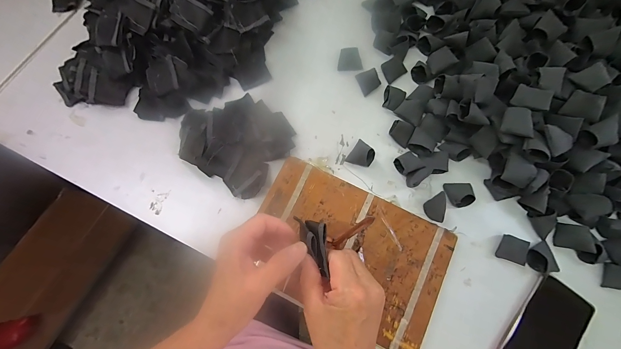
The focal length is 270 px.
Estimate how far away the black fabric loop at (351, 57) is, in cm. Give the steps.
Opposite edges: (337, 67), (362, 67)
True size ≈ 4.4 cm
Size in pixels = 362 - 337 = 25 px
Distance = focal length * true size / size in pixels = 270 * 4.4 / 25 = 47.5 cm
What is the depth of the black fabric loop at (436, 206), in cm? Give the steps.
Opposite edges: (441, 191), (441, 222)
True size ≈ 4.5 cm
Size in pixels = 222 - 191 = 31 px
Distance = focal length * true size / size in pixels = 270 * 4.5 / 31 = 39.2 cm
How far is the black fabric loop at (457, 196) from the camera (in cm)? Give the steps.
Opposite edges: (446, 194), (474, 194)
True size ≈ 4.2 cm
Size in pixels = 474 - 446 = 28 px
Distance = focal length * true size / size in pixels = 270 * 4.2 / 28 = 40.5 cm
